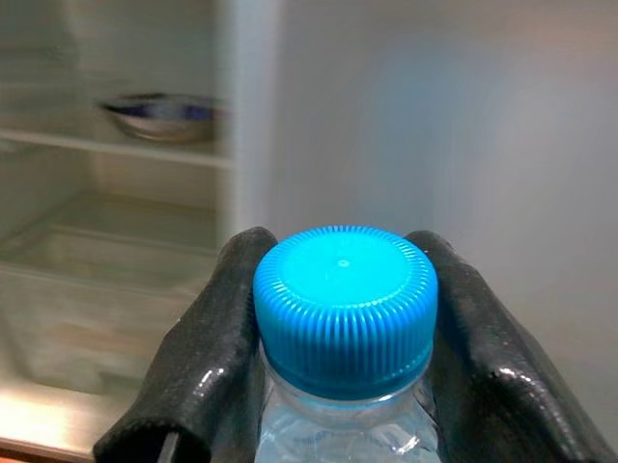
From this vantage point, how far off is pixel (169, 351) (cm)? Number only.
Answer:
6
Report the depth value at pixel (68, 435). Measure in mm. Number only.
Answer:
533
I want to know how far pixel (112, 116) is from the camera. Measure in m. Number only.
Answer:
0.43
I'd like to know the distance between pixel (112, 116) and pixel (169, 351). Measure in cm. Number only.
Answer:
44
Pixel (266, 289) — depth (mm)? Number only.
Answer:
66
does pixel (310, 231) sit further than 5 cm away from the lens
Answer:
yes
